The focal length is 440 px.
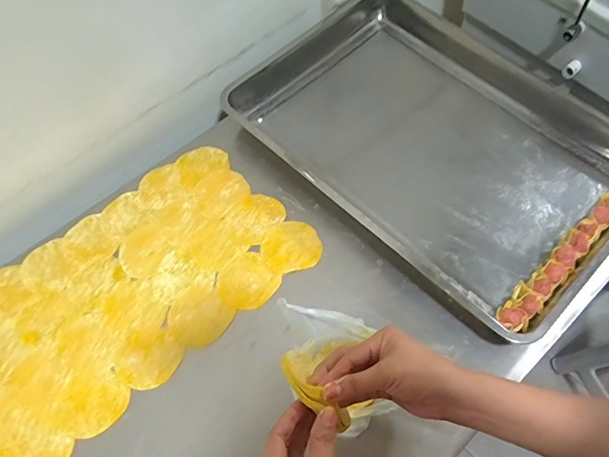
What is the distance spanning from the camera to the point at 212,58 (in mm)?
750

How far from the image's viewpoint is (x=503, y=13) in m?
0.87

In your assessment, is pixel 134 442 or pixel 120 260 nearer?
pixel 134 442

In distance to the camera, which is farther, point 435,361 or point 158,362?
point 158,362

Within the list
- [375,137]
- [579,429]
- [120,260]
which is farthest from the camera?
[375,137]

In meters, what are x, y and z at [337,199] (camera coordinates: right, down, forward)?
(0.048, -0.036, 0.617)

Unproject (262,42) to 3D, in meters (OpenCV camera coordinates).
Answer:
(-0.061, -0.296, 0.786)

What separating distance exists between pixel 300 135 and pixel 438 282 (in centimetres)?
33.3

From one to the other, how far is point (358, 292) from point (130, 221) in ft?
1.15

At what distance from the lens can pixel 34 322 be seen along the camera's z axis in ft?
2.04

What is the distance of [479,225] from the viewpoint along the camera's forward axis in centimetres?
63.3

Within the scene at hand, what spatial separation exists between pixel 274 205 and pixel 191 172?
143mm

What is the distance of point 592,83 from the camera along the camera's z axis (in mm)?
807

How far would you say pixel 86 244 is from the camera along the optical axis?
0.68 meters

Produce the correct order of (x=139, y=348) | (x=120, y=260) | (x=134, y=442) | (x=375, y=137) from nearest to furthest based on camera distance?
(x=134, y=442), (x=139, y=348), (x=120, y=260), (x=375, y=137)

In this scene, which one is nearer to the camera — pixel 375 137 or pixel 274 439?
pixel 274 439

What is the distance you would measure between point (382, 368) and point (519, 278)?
0.33 meters

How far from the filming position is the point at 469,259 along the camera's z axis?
0.60 m

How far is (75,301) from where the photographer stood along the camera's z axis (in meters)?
0.63

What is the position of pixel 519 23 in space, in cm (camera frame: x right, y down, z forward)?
(41.3, -38.5, 85.6)

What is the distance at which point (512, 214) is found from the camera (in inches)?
25.00

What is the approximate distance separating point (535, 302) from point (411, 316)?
158 millimetres

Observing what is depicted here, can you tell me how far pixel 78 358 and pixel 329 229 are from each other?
36.9 centimetres
